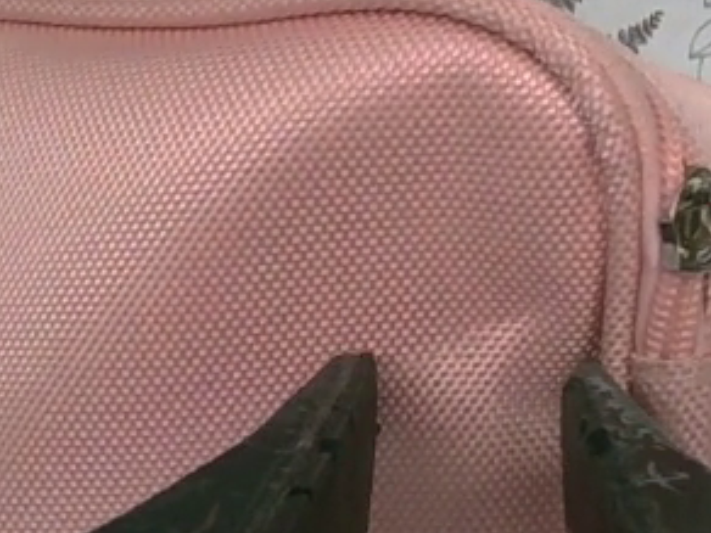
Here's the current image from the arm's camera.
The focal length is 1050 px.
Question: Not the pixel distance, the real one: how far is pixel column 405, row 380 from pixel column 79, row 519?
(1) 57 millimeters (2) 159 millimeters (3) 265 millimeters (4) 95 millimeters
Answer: 1

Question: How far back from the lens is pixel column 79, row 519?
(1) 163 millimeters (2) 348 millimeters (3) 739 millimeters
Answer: 1

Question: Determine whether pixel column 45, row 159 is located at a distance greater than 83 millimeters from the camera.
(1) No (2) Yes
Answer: 2

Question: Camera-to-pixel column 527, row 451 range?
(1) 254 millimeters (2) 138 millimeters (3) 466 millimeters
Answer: 2

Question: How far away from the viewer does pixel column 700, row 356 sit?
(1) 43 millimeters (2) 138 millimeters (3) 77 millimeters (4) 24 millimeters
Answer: 2

